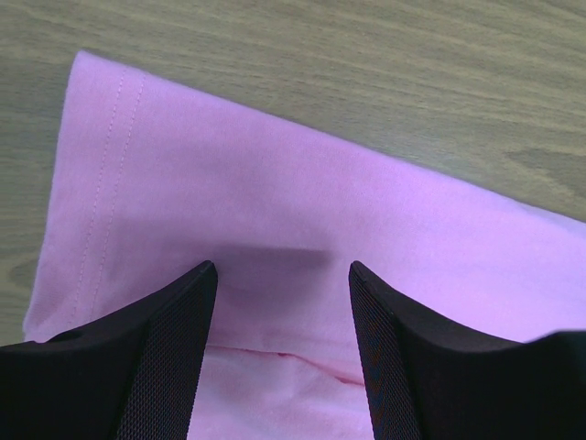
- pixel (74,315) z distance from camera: 0.14 m
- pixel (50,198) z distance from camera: 0.13 m
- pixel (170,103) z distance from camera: 0.14 m
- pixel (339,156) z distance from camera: 0.16 m
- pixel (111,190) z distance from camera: 0.14 m
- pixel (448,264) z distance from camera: 0.18 m
